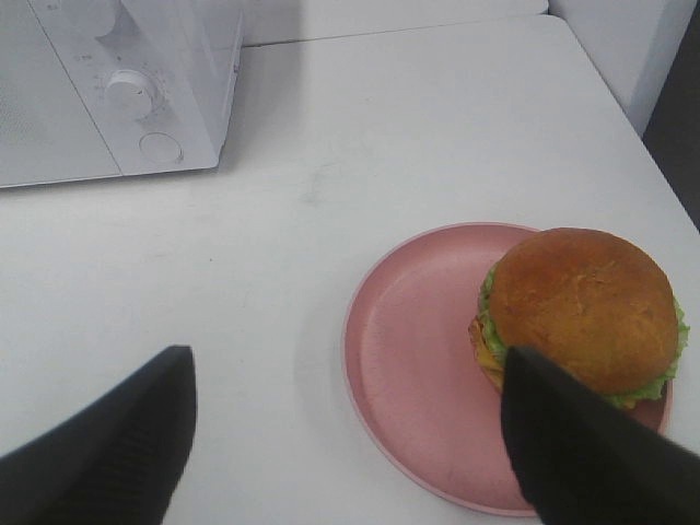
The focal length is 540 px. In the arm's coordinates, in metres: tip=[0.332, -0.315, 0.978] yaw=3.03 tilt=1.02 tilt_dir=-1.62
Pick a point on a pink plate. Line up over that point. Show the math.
Pink plate: pixel (416, 360)
Spot straight below the gripper: below the image
Offset right in the image ≈ 0.029 m
Offset up in the image ≈ 0.119 m
Image right, in the arm's axes = (cos(yaw), sin(yaw)) = (cos(3.03), sin(3.03)) = (-0.994, 0.111)
Image up, in the arm's axes = (-sin(yaw), cos(yaw)) = (-0.111, -0.994)
Move = offset right · image right + offset up · image up = 0.029 · (-0.994, 0.111) + 0.119 · (-0.111, -0.994) = (-0.042, -0.115) m
Target = tip + move = (0.332, -0.315) + (-0.042, -0.115) = (0.290, -0.430) m
Distance to move = √((-0.042)² + (-0.115)²) = 0.122 m
Already lined up (within 0.02 m)? 0.122 ≥ 0.02, so no
